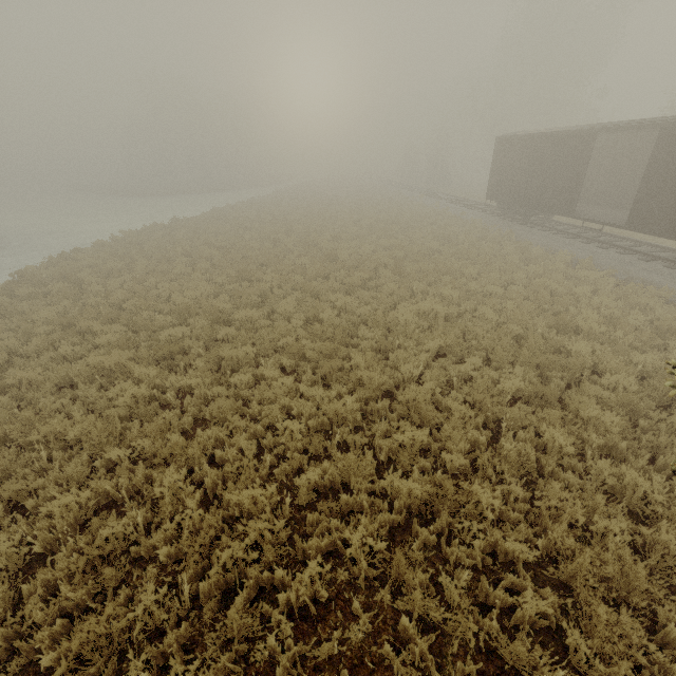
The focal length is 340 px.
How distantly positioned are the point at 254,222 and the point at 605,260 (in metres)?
22.6

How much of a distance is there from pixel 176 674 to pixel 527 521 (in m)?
4.81

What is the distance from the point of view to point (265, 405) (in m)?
7.39

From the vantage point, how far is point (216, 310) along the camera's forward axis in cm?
1061

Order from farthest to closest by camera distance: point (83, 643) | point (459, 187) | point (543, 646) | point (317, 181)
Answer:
point (317, 181) → point (459, 187) → point (543, 646) → point (83, 643)

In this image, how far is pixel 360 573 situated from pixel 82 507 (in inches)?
170

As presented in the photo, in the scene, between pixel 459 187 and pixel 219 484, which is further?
pixel 459 187

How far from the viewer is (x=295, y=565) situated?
4.54 m

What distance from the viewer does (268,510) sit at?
480cm

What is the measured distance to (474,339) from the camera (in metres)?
9.41

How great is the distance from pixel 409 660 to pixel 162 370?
23.7 ft

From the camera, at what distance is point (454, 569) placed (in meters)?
4.44

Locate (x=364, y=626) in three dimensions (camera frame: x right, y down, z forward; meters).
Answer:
(0.31, 3.36, 3.94)

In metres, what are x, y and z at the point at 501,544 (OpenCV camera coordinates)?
(2.12, 2.69, 4.40)

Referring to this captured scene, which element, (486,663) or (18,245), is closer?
(486,663)

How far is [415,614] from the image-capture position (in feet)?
12.6

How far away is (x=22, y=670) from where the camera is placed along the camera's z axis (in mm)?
3678

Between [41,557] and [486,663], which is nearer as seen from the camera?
[486,663]

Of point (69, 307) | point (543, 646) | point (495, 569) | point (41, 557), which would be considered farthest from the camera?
point (69, 307)

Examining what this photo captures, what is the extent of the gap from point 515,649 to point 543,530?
5.87 feet

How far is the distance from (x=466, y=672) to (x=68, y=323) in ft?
41.1
